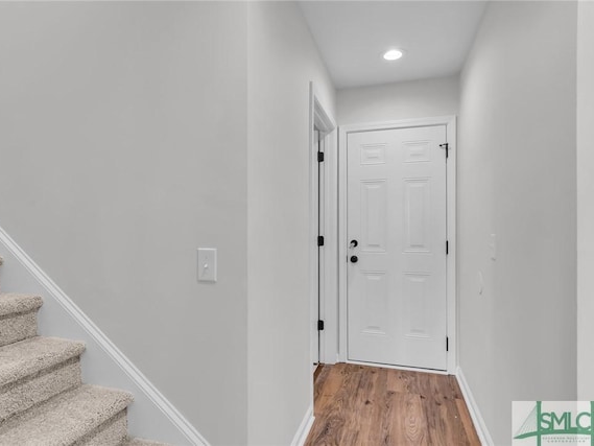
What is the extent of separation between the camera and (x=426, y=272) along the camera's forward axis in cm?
308

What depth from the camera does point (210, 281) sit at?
1.44 m

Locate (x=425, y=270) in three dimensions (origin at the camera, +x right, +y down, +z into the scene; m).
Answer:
(1.04, 0.38, 3.08)

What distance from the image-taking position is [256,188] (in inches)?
57.2

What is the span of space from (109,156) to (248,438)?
1.27 m

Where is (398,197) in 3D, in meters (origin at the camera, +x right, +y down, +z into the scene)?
(0.83, -0.21, 3.12)

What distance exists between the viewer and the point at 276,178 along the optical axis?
171cm

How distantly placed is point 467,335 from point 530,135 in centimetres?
172

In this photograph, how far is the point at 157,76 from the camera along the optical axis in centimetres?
150

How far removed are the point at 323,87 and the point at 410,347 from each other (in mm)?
2177

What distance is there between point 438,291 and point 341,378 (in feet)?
3.40

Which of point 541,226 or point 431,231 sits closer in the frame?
point 541,226

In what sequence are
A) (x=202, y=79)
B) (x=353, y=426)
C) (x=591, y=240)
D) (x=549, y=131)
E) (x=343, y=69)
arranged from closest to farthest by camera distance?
(x=591, y=240) → (x=549, y=131) → (x=202, y=79) → (x=353, y=426) → (x=343, y=69)

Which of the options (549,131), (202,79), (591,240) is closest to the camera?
(591,240)

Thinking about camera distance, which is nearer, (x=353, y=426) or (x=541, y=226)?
(x=541, y=226)

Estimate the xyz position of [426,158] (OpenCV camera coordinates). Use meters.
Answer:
(1.04, -0.52, 3.07)

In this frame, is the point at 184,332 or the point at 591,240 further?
the point at 184,332

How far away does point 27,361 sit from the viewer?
1369 millimetres

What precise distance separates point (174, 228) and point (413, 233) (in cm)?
217

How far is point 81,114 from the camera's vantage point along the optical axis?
1625 mm

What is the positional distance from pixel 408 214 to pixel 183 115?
2.16 meters

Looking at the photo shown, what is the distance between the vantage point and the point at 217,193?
4.64 feet

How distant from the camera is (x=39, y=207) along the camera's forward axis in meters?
1.70
